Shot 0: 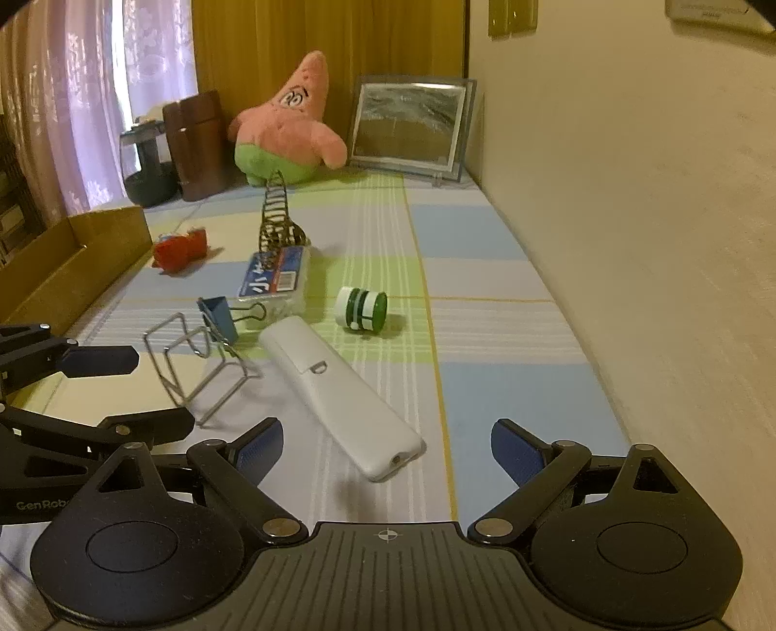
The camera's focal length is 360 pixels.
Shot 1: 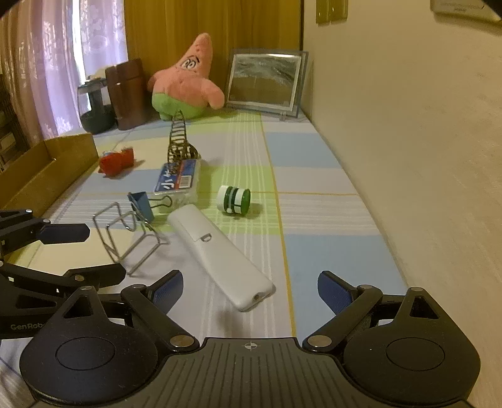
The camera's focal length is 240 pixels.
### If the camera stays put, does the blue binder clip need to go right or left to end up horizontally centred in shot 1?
Right

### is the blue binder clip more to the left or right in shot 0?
Left

